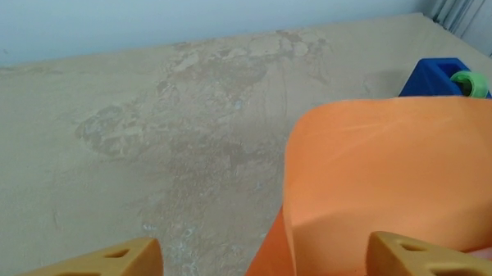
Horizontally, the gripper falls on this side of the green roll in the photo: left
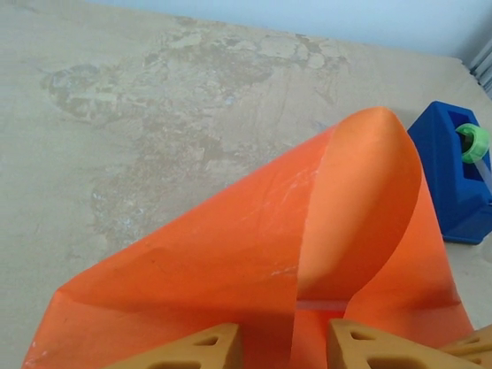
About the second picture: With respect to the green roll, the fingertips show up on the left side of the frame.
